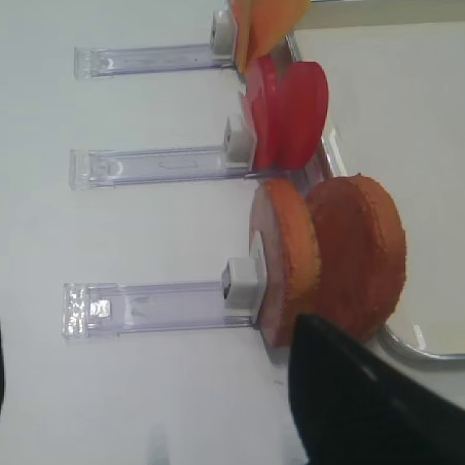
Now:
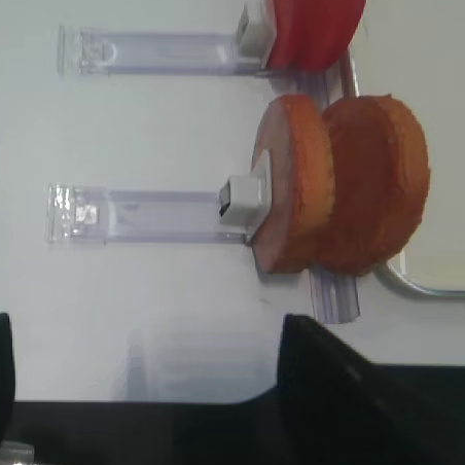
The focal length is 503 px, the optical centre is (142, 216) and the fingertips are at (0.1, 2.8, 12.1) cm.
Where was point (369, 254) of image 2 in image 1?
[366, 315]
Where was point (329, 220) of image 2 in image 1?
[320, 281]
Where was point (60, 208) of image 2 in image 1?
[75, 304]
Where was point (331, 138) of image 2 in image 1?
[312, 213]
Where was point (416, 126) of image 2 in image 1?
[385, 195]
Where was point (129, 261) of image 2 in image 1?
[142, 351]
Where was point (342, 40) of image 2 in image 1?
[313, 138]
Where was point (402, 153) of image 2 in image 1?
[376, 217]
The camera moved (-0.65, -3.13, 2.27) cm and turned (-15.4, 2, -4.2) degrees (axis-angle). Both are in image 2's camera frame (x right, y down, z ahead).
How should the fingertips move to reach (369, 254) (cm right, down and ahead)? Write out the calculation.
Match in image 1: (366, 315)
Lens distortion: small
Corrected for the turn = (366, 315) rotated by (15.4, -2, 4.2) degrees = (338, 193)
Parallax in y = 193 - 254 = -61 px
Pixels from centre = 193 - 216 = -23 px
Depth = (focal length × move down - pixels from centre × move ahead) / parallax = (503 × (-3.13) - (-23) × 2.27) / (-61) = (-1574.39 - (-52.21)) / (-61) = -1522.18 / (-61) = 25.0 cm
Right of the camera = (x - centre x) × depth / focal length = (369 - 142) × 25.0 / 503 = 11.3 cm
Down from the camera = (y - centre y) × depth / focal length = (254 - 216) × 25.0 / 503 = 1.9 cm
From the fingertips = (right, down, depth) - fingertips = (11.3, 1.9, 25.0) - (0.1, 2.8, 12.1) = (11.2, -0.9, 12.9) cm
Between the fingers? no
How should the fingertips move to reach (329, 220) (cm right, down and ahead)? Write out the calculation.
Match in image 1: (320, 281)
Lens distortion: small
Corrected for the turn = (320, 281) rotated by (15.4, -2, 4.2) degrees = (300, 157)
Parallax in y = 157 - 220 = -63 px
Pixels from centre = 157 - 216 = -59 px
Depth = (focal length × move down - pixels from centre × move ahead) / parallax = (503 × (-3.13) - (-59) × 2.27) / (-63) = (-1574.39 - (-133.93)) / (-63) = -1440.46 / (-63) = 22.9 cm
Right of the camera = (x - centre x) × depth / focal length = (329 - 142) × 22.9 / 503 = 8.5 cm
Down from the camera = (y - centre y) × depth / focal length = (220 - 216) × 22.9 / 503 = 0.2 cm
From the fingertips = (right, down, depth) - fingertips = (8.5, 0.2, 22.9) - (0.1, 2.8, 12.1) = (8.4, -2.6, 10.8) cm
Between the fingers? no
